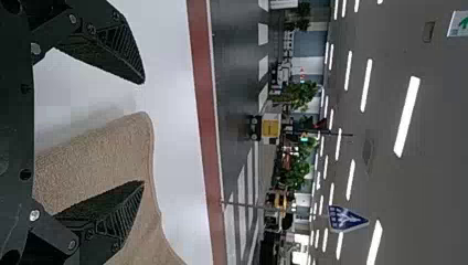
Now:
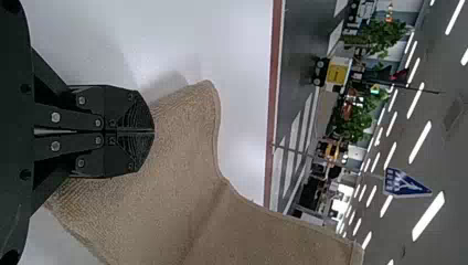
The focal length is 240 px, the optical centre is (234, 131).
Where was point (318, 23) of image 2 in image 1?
[246, 87]
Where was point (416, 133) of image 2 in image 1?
[346, 171]
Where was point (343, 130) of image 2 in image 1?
[287, 179]
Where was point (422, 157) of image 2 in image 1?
[355, 192]
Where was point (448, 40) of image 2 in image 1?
[348, 94]
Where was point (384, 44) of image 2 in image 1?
[304, 100]
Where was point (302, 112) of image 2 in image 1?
[246, 167]
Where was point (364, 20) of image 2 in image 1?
[284, 82]
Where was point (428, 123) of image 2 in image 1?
[352, 161]
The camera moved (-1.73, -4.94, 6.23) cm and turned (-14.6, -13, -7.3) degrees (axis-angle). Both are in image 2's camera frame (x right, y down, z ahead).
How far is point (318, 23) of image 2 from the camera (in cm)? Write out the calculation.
In image 1: (246, 87)
Lens distortion: small
With the camera's turn undone = (246, 87) rotated by (14.6, 13, 7.3) degrees = (317, 22)
Parallax in x = 317 - 318 = -1 px, too small to triangulate
Depth by eye ≈ 442.7 cm
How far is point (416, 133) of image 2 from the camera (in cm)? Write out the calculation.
In image 1: (346, 171)
Lens distortion: small
With the camera's turn undone = (346, 171) rotated by (14.6, 13, 7.3) degrees = (415, 130)
Parallax in y = 130 - 133 = -3 px, too small to triangulate
Depth by eye ≈ 633.1 cm
